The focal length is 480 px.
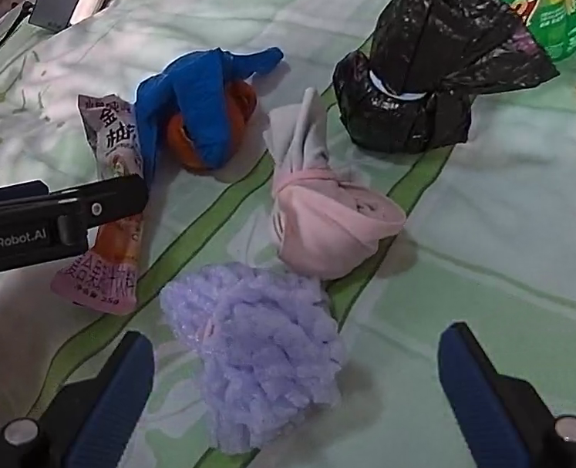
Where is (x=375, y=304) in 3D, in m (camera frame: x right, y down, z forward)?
(0.036, 0.029, 0.190)

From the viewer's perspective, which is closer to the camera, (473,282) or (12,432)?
(12,432)

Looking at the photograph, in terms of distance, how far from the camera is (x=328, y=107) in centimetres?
29.7

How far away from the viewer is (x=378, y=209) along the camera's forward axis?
195mm

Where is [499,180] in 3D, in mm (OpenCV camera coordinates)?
(106, -26, 220)

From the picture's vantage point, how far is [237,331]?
0.148m

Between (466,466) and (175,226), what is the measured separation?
18.1 centimetres

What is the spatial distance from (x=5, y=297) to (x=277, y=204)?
172 mm

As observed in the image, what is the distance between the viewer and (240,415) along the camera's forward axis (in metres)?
0.143

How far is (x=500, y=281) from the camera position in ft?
0.592

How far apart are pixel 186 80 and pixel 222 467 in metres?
0.198

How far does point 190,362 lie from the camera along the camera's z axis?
0.189 metres

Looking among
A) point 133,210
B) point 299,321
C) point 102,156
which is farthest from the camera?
point 102,156

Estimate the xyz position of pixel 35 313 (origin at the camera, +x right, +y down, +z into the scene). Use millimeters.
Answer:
(-134, 43, 223)

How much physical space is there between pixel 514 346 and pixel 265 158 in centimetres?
17.3

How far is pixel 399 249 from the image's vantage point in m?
0.204

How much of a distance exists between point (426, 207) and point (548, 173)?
0.068m

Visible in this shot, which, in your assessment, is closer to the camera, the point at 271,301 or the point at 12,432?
the point at 12,432

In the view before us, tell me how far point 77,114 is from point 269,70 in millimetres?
171

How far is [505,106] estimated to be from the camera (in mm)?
253

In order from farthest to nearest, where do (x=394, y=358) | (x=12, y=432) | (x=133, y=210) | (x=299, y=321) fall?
1. (x=133, y=210)
2. (x=394, y=358)
3. (x=299, y=321)
4. (x=12, y=432)

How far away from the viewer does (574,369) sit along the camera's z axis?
0.147 meters

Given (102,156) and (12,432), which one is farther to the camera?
(102,156)
